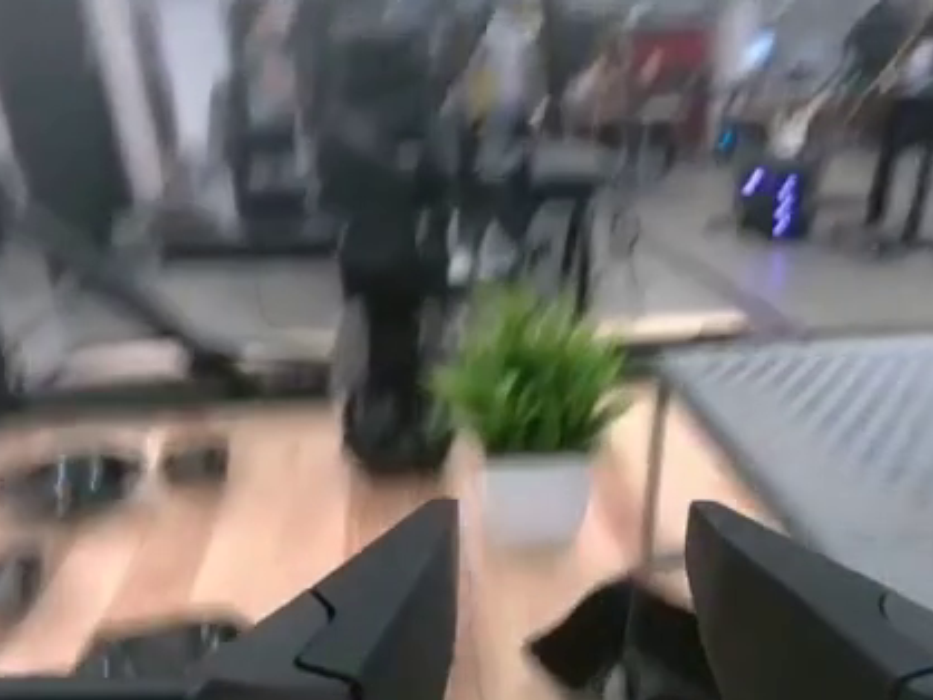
**What is the depth gap between the gripper fingertips and the potted plant seen at x=534, y=382, along the approach direction only, in centimeters? Round it.**
30

